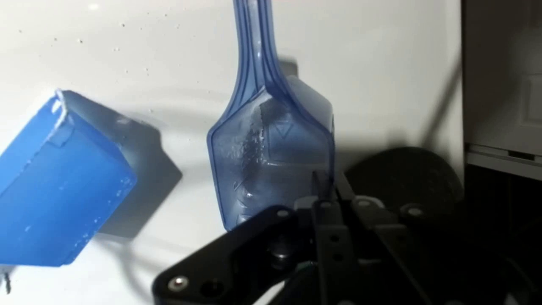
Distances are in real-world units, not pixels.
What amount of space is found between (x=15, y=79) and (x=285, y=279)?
0.167m

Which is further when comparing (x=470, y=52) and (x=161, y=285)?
(x=470, y=52)

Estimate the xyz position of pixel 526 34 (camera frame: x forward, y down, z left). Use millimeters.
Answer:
(1168, -452, -954)

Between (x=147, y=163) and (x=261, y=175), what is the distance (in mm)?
84

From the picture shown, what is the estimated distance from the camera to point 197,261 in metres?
0.094

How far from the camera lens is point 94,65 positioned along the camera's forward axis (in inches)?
6.85

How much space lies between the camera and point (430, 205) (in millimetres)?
312

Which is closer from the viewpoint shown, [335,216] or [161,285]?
[161,285]

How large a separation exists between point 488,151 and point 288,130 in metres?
1.664

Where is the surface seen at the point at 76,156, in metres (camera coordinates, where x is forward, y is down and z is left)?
(0.131, 0.001, 0.082)

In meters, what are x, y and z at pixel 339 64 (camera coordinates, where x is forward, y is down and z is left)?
(0.250, -0.073, -0.053)

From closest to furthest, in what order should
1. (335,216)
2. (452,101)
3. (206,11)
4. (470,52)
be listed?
(335,216) → (206,11) → (452,101) → (470,52)

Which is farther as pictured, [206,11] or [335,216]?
[206,11]

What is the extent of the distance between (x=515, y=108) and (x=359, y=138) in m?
1.377

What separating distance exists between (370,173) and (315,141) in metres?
0.139

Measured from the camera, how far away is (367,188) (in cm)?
27.9

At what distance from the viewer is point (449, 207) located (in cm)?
33.0

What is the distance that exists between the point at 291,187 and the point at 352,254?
76 millimetres

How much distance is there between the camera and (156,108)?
19.4cm

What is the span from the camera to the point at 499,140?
4.576 ft

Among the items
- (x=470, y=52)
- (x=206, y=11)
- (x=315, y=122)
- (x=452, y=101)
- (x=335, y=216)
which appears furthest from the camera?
(x=470, y=52)

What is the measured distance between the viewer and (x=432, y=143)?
0.319 m

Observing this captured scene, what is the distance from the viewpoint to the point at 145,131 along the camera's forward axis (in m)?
0.194
